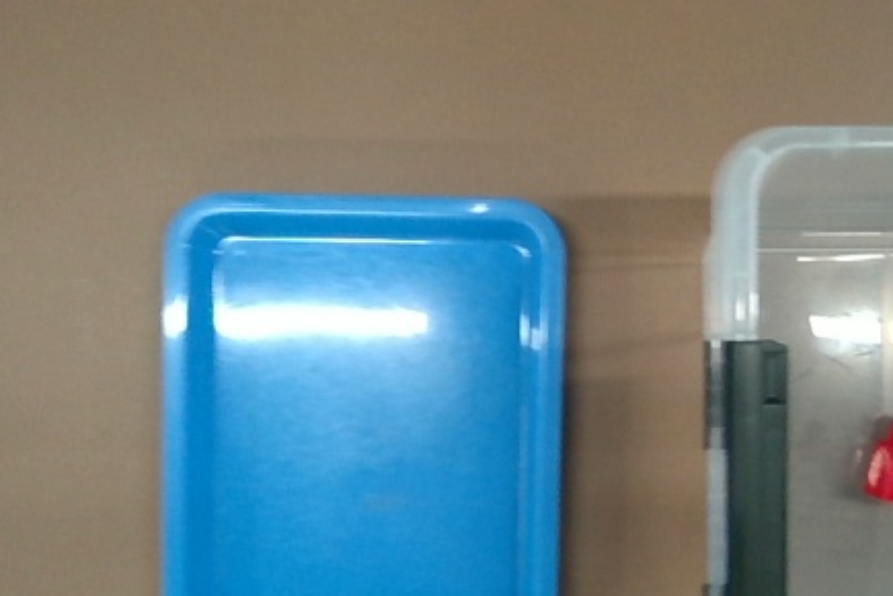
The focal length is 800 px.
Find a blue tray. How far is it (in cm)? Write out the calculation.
Position in the image: (366, 346)
Edges: (165, 440), (559, 449)
Apparent size = √((559 − 165)² + (449 − 440)²) = 394 px
Physical size ≈ 26.5 cm
Depth = focal length × physical size ÷ apparent size = 800 × 26.5 ÷ 394 = 53.8 cm
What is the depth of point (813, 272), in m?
0.546
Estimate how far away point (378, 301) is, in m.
0.549
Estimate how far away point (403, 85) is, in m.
0.543
